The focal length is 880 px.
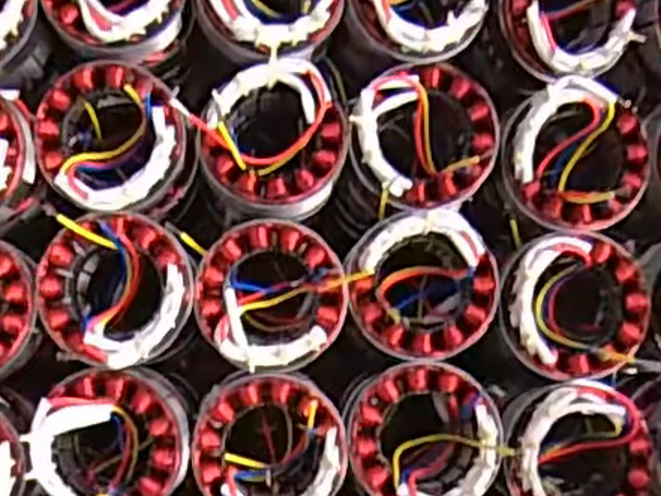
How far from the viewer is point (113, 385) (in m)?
0.484

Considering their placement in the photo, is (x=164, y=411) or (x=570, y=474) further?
(x=570, y=474)

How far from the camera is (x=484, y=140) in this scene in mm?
532

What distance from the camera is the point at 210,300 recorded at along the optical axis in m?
0.504

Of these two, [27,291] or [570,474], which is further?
[570,474]

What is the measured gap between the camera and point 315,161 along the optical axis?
518 millimetres

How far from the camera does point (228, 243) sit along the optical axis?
0.504m

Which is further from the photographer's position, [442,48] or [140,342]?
[442,48]

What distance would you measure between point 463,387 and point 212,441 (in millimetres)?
148

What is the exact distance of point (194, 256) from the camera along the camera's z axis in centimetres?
51.2

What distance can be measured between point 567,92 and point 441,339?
16.1cm

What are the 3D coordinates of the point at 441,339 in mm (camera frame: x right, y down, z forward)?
(64, 53, 515)

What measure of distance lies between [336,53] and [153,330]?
230 millimetres

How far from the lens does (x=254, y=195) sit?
0.512 metres

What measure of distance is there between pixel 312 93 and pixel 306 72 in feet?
0.042

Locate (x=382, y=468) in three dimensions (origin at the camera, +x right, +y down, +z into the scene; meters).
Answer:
(0.030, 0.126, 0.500)

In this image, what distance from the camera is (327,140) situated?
0.523 meters

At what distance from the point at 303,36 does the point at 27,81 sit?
0.185 m

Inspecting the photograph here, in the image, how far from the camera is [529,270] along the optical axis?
512 millimetres

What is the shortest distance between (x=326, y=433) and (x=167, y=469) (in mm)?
91

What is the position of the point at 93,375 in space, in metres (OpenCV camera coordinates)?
(-0.134, 0.072, 0.485)
